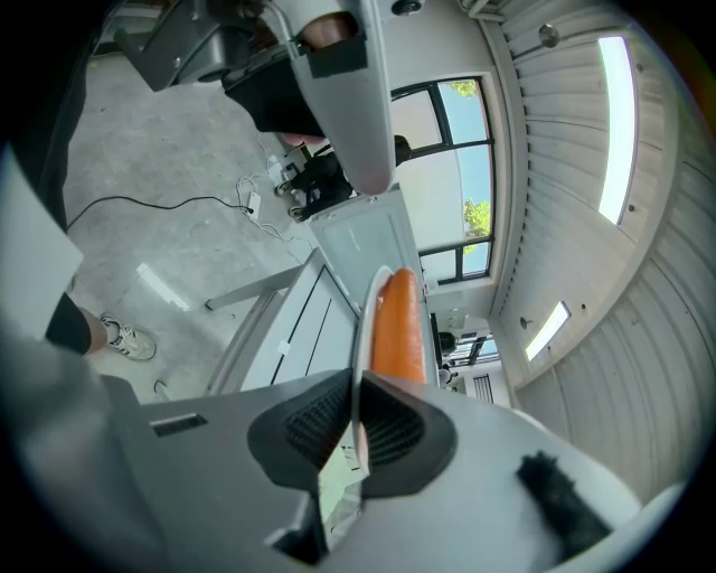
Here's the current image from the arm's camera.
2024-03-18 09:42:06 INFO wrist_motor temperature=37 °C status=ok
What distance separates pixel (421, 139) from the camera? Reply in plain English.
6.1 ft, roughly.

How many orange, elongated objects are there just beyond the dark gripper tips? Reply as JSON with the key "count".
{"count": 1}

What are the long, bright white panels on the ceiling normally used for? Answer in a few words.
Lighting the room

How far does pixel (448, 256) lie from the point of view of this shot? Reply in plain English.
Around 10.2 ft.

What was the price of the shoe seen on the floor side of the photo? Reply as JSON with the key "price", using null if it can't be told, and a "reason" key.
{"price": null, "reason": "The photo doesn't show what the shoe cost."}

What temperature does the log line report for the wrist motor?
The log line reports a wrist motor temperature of 37 °C.

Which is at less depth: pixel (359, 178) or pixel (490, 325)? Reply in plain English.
Pixel (359, 178).

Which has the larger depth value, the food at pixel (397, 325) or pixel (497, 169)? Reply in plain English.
Pixel (497, 169), it's more distant.

